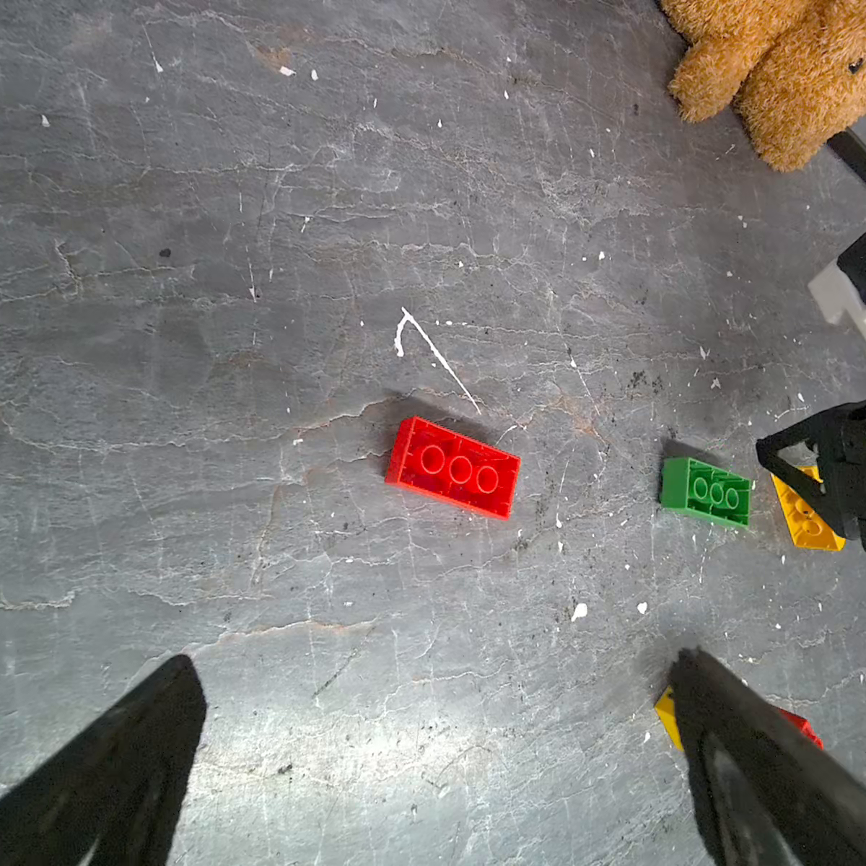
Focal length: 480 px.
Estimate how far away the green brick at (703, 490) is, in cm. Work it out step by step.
Real span ≈ 6.5 cm
Edge pixels: (661, 479), (749, 503)
Apparent span = √((749 - 661)² + (503 - 479)²) = 91 px
Depth = focal length · real span / apparent span = 480 · 6.5 / 91 = 34.3 cm
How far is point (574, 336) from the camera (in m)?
0.31
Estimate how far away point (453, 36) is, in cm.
29.3
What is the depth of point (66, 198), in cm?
19.8
